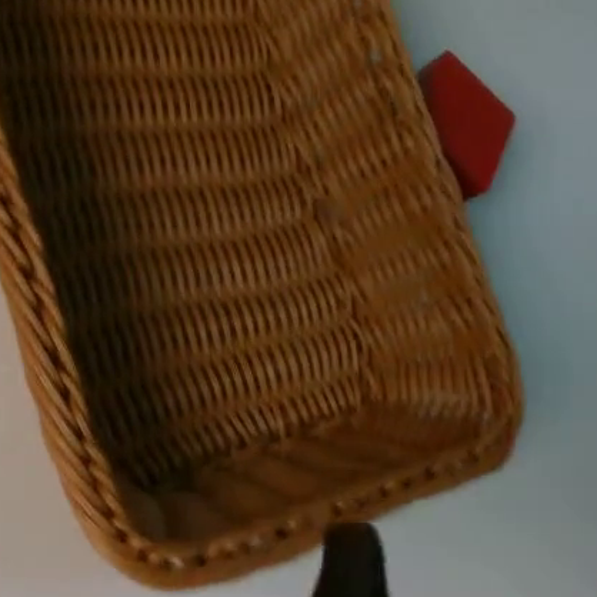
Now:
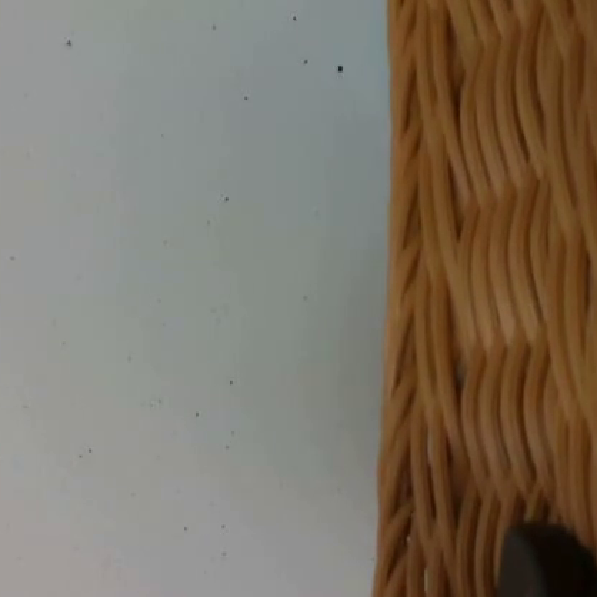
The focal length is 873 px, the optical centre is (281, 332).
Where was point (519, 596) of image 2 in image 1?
on the gripper
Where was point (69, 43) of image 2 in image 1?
out of view
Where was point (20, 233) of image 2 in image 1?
out of view
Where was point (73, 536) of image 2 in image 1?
out of view
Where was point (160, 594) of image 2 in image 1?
out of view
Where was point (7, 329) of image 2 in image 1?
out of view
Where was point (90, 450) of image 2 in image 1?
out of view
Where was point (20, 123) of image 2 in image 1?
out of view
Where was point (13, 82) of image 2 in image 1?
out of view
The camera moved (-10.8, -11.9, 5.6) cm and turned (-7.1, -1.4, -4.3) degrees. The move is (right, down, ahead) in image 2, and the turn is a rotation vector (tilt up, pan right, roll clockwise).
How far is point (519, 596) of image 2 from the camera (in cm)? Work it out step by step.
Same point in image 1: it moves with the camera, so can't triangulate
Estimated depth ~ 10.6 cm
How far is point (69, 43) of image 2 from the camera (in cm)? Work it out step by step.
Same point in image 1: out of view, so can't triangulate
Estimated depth ~ 24.2 cm
